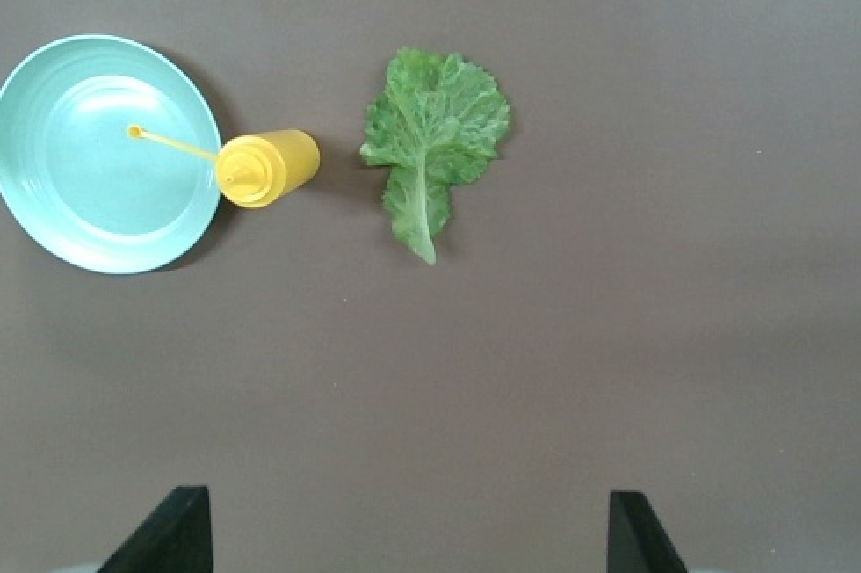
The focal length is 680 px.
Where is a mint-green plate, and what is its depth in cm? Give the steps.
Pixel: (111, 203)
Edges: (105, 36), (105, 273)
Apparent span = 273 - 36 = 237 px
Physical span ≈ 19.9 cm
Depth = focal length × physical span / apparent span = 680 × 19.9 / 237 = 57.1 cm
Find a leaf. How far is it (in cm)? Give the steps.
Pixel: (440, 120)
Edges: (387, 206), (470, 63)
Apparent span = √((470 - 387)² + (206 - 63)²) = 165 px
Physical span ≈ 13.7 cm
Depth = focal length × physical span / apparent span = 680 × 13.7 / 165 = 56.5 cm
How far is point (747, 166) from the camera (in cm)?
58.1
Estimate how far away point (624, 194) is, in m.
0.589
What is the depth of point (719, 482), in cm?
64.7
